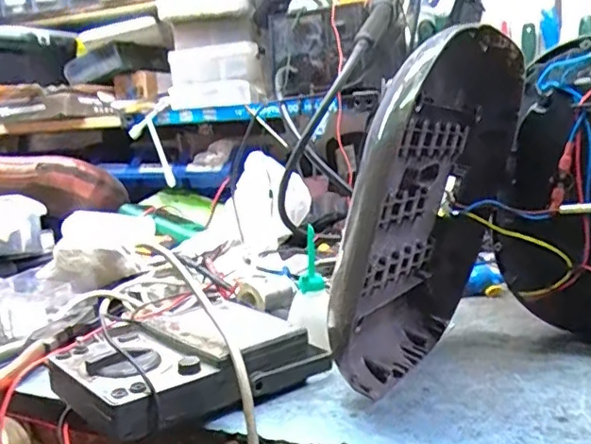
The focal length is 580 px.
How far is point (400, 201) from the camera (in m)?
0.46
